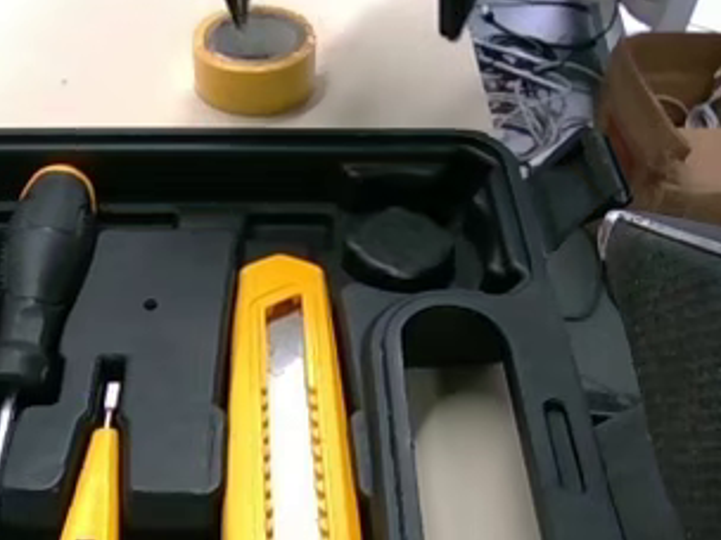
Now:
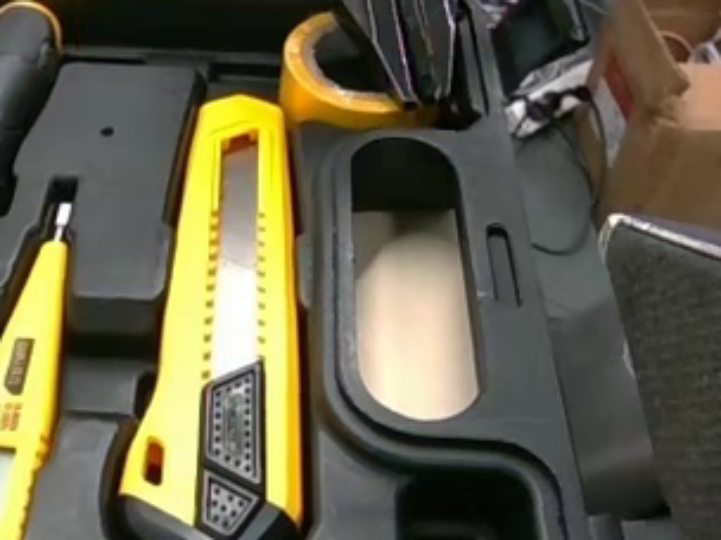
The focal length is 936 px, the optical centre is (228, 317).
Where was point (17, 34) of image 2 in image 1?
[52, 202]
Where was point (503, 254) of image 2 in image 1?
[563, 432]
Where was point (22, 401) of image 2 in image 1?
out of view
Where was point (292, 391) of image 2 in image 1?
out of view
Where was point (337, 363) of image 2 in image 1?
out of view
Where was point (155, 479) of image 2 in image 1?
out of view
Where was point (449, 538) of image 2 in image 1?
out of view
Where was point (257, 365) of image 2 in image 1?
out of view
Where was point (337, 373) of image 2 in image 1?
out of view
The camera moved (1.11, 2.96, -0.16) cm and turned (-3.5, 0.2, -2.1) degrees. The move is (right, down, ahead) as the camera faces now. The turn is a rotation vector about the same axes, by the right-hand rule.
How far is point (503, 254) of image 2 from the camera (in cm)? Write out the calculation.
Match in image 1: (563, 432)
Lens distortion: small
With the camera's turn undone = (563, 432) rotated by (3.5, -0.2, 2.1) degrees = (554, 386)
Shift in y = 386 - 254 = 132 px
Pixels from centre = 386 - 317 = 69 px
Depth = (focal length * move down - pixels from centre * move ahead) / shift = (936 * 2.96 - 69 * (-0.16)) / 132 = (2770.56 - (-11.04)) / 132 = 2781.6 / 132 = 21.1 cm
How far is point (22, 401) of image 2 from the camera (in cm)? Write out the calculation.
Match in image 1: out of view, so can't triangulate
Estimated depth ≈ 18.9 cm
